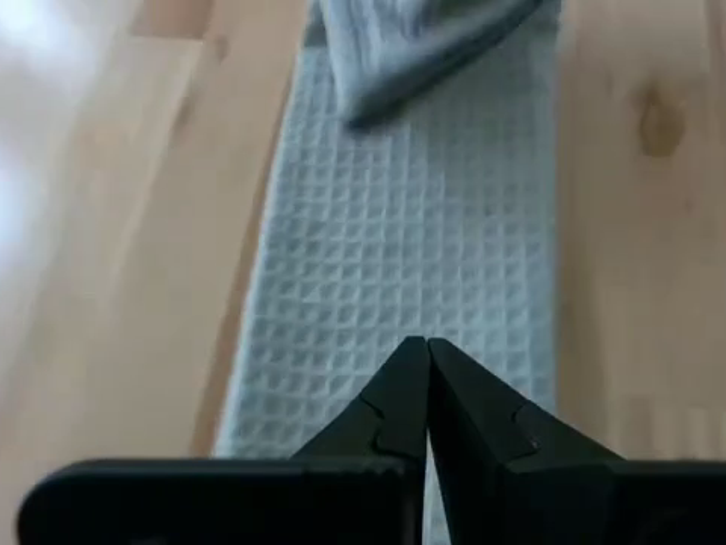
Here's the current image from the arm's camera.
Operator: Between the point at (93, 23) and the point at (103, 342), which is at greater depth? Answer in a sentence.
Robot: My answer is the point at (93, 23).
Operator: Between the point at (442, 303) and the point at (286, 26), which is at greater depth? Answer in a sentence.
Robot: My answer is the point at (286, 26).
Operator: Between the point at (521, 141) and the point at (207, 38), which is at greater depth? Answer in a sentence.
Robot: My answer is the point at (207, 38).
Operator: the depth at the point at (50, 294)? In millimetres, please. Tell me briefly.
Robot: 184 mm, roughly.
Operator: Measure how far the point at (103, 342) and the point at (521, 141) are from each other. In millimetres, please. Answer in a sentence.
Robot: It's about 162 mm.
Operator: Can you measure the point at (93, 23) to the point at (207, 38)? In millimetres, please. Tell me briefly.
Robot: Around 58 mm.
